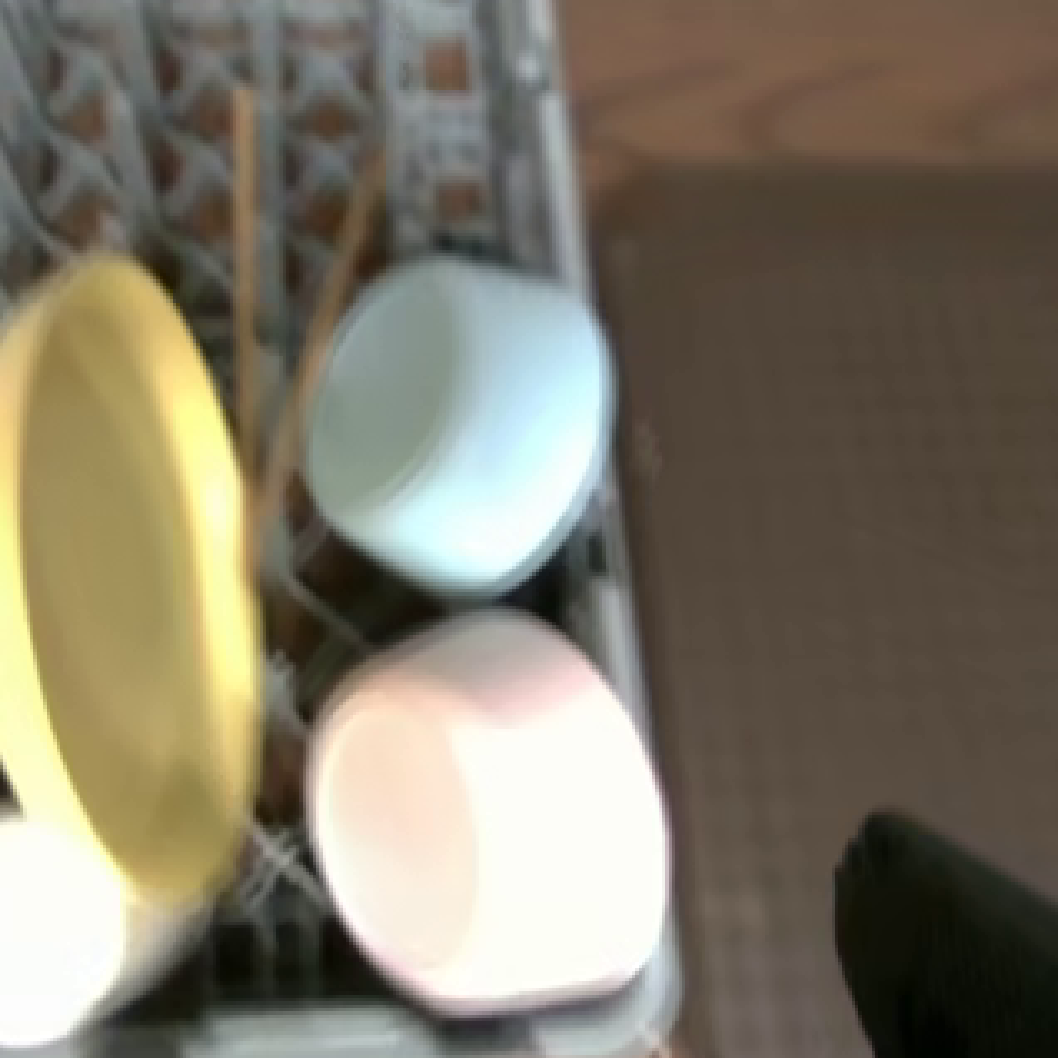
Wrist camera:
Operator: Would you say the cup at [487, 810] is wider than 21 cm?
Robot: no
